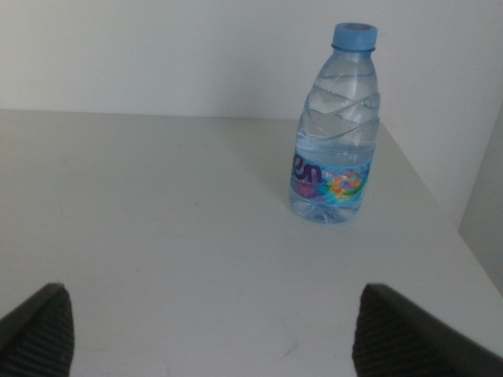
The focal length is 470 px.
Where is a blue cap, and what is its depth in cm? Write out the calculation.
Position in the image: (355, 36)
Edges: (333, 37), (376, 37)
Span in pixels = 376 - 333 = 43 px
True span ≈ 3.0 cm
Distance = focal length * true span / span in pixels = 470 * 3.0 / 43 = 32.8 cm
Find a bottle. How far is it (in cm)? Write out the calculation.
Position in the image: (340, 120)
Edges: (321, 222), (357, 24)
Span in pixels = sqrt((357 - 321)^2 + (222 - 24)^2) = 201 px
True span ≈ 16.9 cm
Distance = focal length * true span / span in pixels = 470 * 16.9 / 201 = 39.5 cm
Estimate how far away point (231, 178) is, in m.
0.51
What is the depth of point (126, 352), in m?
0.31
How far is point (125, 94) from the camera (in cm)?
62.7
